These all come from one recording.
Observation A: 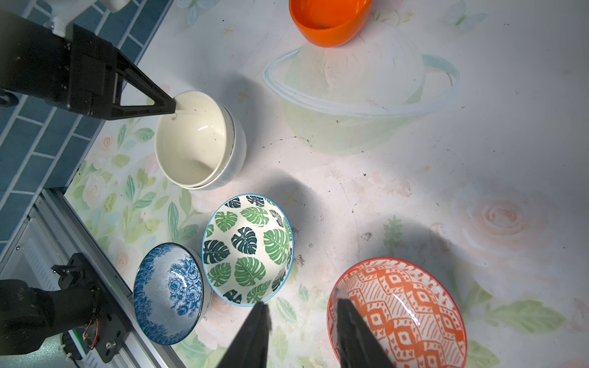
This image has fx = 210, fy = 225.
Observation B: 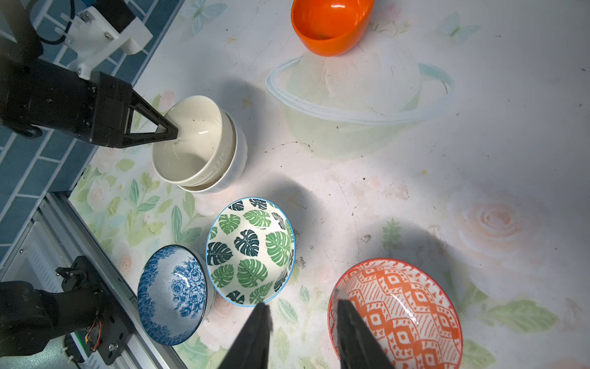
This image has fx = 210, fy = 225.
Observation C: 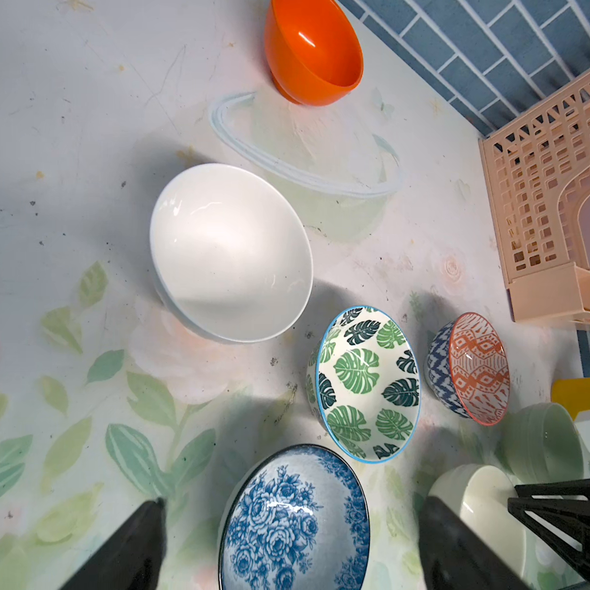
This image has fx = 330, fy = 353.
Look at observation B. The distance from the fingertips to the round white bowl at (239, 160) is 0.22 meters.
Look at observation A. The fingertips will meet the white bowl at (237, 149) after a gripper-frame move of 0.08 meters to the left, 0.01 meters up and 0.20 meters forward.
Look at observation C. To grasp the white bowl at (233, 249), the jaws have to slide left.
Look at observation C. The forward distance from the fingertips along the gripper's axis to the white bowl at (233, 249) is 0.20 meters.
